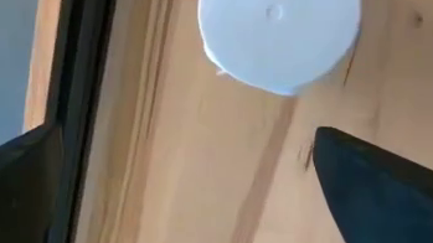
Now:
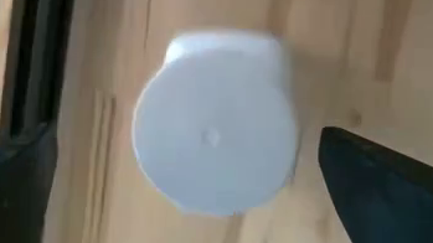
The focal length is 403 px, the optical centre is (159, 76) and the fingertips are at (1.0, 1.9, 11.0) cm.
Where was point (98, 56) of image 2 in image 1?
out of view
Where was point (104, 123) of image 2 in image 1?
[160, 18]
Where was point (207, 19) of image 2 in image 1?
out of view
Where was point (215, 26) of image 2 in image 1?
out of view
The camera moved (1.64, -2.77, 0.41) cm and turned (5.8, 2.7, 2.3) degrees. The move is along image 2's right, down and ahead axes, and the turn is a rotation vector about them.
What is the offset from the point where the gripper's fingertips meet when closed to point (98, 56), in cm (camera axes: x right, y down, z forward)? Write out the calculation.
Match in image 1: out of view, so can't triangulate
Estimated depth ≈ 18.7 cm
Right of the camera = (x - centre x) · depth / focal length = (98 - 159) · 18.7 / 403 = -2.8 cm
Down from the camera = (y - centre y) · depth / focal length = (56 - 76) · 18.7 / 403 = -0.9 cm
From the fingertips = (right, down, depth) - fingertips = (-2.8, -0.9, 18.7) - (1.0, 1.9, 11.0) = (-3.8, -2.8, 7.7) cm
Is that point where the fingertips would close? no
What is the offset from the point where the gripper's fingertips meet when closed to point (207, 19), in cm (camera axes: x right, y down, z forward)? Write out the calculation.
Match in image 1: out of view, so can't triangulate
Estimated depth ≈ 17.1 cm
Right of the camera = (x - centre x) · depth / focal length = (207 - 159) · 17.1 / 403 = 2.0 cm
Down from the camera = (y - centre y) · depth / focal length = (19 - 76) · 17.1 / 403 = -2.4 cm
From the fingertips = (right, down, depth) - fingertips = (2.0, -2.4, 17.1) - (1.0, 1.9, 11.0) = (1.0, -4.3, 6.1) cm
Is that point where the fingertips would close? no
